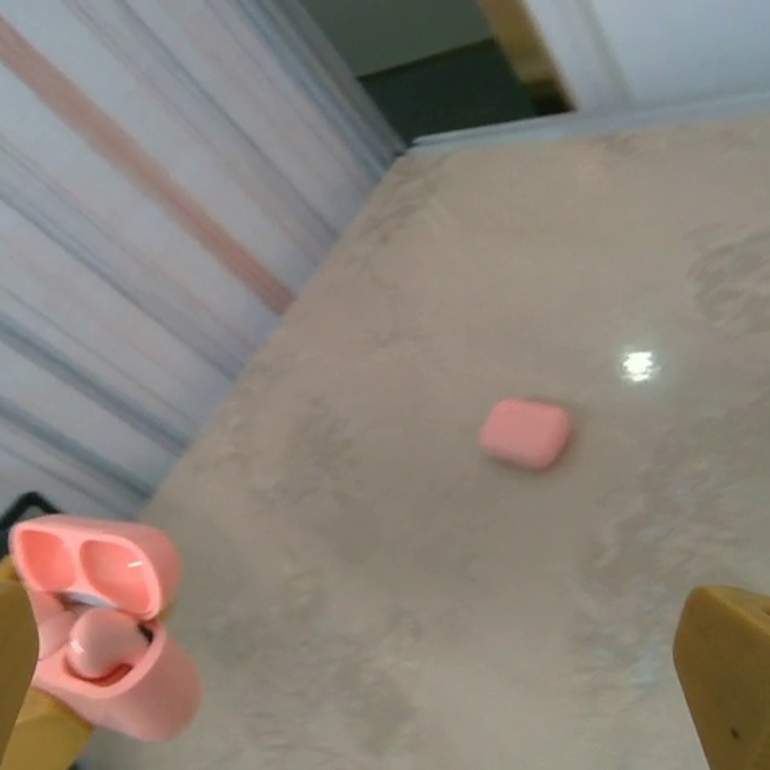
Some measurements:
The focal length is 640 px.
### Panning which way, right or left, would carry the tiny salmon-pink plastic earbud at (x=106, y=639) out of view before it ever reaches the centre?
right

### If the tiny salmon-pink plastic earbud at (x=106, y=639) drifted to the right in the image, would it gain clearance from the bright glare?
no

### If someone wants the gripper to touch the bright glare, which way, left or right, should they move it in the camera's view?
right

### If you stood in front of the camera, facing it, which way, left or right, would you turn your head to look straight at the pink charging case at (x=120, y=566)?
right

### In a horizontally flipped, selfie-style version of this photo, is the pink charging case at (x=120, y=566) on the left or right?
right

